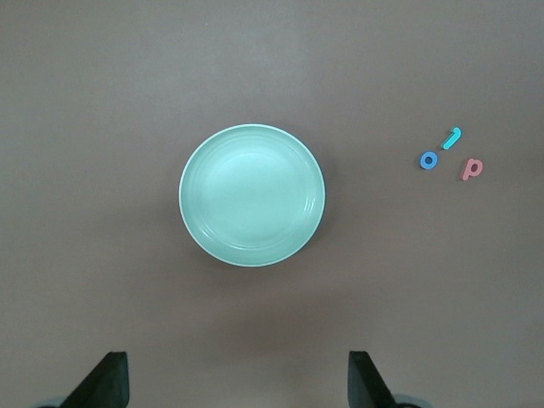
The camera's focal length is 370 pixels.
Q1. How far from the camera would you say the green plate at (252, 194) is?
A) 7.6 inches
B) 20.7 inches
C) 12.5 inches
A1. B

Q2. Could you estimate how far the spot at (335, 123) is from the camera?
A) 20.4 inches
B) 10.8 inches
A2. A

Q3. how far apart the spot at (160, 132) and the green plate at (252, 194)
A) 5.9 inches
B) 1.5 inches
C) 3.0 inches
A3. A

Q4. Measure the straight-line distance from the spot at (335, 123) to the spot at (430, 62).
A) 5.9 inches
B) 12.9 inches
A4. A

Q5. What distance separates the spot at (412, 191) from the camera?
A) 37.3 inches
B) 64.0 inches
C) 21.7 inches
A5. C

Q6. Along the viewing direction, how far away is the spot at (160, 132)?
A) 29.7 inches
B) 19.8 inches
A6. B

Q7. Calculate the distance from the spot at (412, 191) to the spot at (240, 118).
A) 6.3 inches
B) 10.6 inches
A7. B

